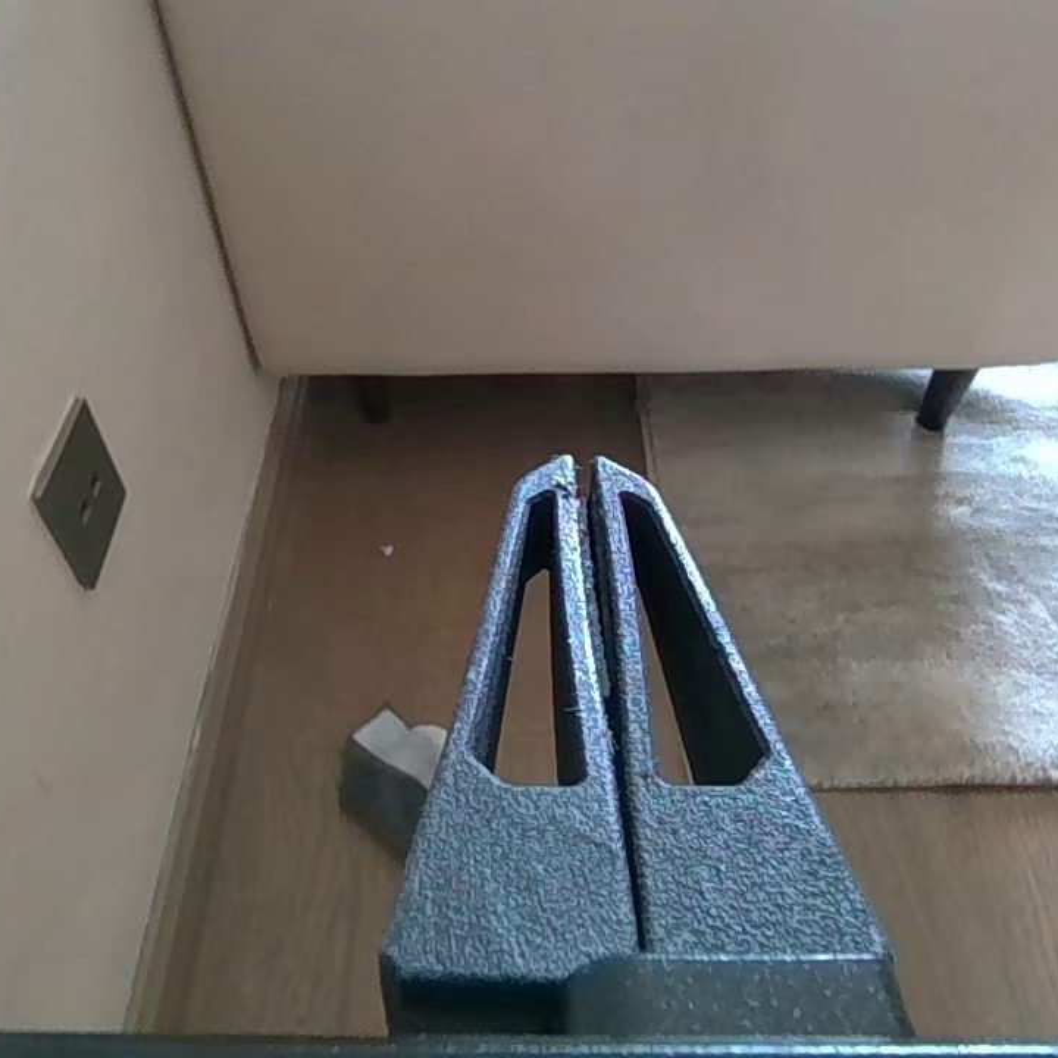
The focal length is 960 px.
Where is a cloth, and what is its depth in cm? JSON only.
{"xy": [390, 778], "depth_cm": 81.8}
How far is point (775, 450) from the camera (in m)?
1.084
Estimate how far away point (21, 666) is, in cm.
50.6
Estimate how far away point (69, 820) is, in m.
0.565
